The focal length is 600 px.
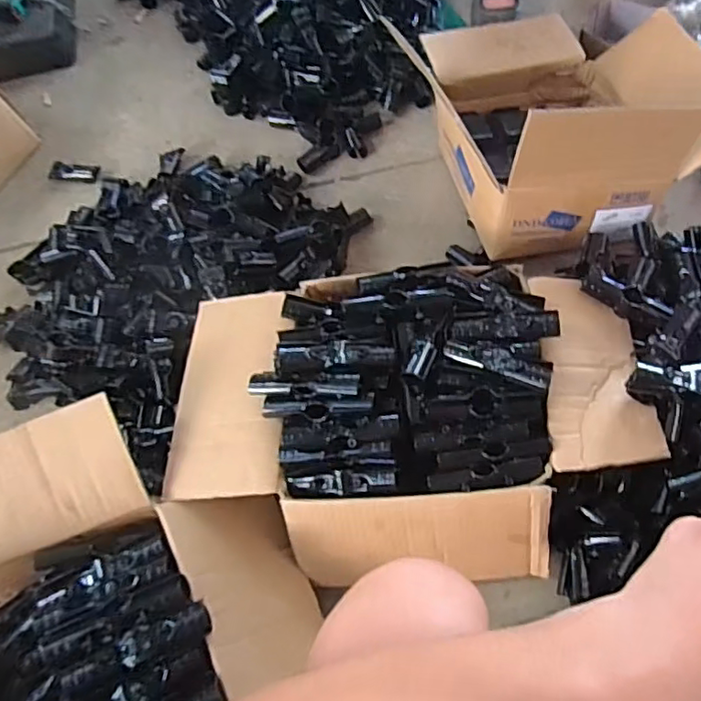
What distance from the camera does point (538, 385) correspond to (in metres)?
0.654

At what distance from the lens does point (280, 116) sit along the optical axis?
3.851ft

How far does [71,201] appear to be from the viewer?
3.812ft

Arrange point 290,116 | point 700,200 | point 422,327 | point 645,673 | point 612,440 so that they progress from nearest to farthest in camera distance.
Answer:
point 645,673 < point 612,440 < point 422,327 < point 700,200 < point 290,116

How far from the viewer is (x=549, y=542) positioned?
2.231 feet

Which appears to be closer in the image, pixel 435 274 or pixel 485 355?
pixel 485 355

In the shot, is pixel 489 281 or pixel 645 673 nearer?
pixel 645 673

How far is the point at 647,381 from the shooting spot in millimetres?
628

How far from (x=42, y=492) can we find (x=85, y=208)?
1.893 ft

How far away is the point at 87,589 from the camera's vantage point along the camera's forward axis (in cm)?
70.8

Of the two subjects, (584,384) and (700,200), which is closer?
(584,384)

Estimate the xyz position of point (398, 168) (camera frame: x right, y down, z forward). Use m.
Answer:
(0.100, -0.339, 1.091)

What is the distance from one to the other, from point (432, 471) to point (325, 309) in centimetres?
24.8

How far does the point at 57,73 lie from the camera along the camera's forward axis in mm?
1388

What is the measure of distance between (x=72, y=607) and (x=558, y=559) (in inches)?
20.39

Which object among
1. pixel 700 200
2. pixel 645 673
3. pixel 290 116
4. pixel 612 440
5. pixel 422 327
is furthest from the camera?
pixel 290 116

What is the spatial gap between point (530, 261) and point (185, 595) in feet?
2.076

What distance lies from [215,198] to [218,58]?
37.5 centimetres

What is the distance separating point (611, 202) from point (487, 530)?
50.6cm

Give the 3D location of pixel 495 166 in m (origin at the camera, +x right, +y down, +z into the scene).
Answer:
(0.265, -0.329, 1.012)

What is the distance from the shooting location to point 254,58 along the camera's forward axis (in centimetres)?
118.6

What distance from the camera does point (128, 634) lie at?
0.658 m

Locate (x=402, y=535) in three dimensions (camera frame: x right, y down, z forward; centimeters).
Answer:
(7.0, 21.1, 70.0)
